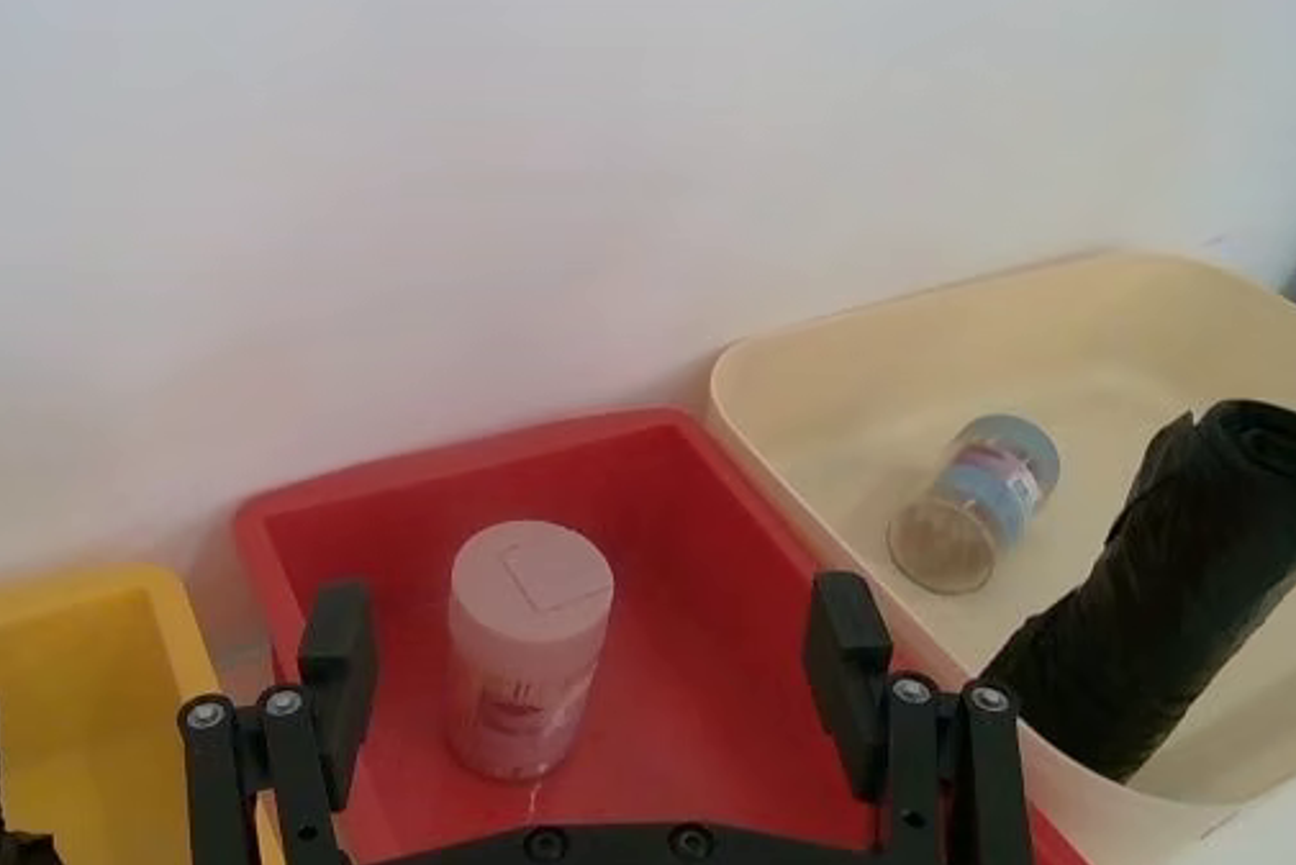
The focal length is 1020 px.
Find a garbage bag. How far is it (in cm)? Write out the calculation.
Location: (1245, 494)
Endpoints: (1120, 518), (1249, 635)
Size in pixels = sqrt((1249 - 1120)**2 + (635 - 518)**2) = 174 px
True size ~ 4.7 cm
Depth = focal length * true size / size in pixels = 1020 * 4.7 / 174 = 27.6 cm
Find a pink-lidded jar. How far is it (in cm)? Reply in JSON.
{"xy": [532, 586], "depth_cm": 30.8}
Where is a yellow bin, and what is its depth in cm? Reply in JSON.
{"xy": [88, 655], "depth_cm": 31.1}
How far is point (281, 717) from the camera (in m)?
0.14
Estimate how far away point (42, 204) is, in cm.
24.9
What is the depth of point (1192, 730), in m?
0.40
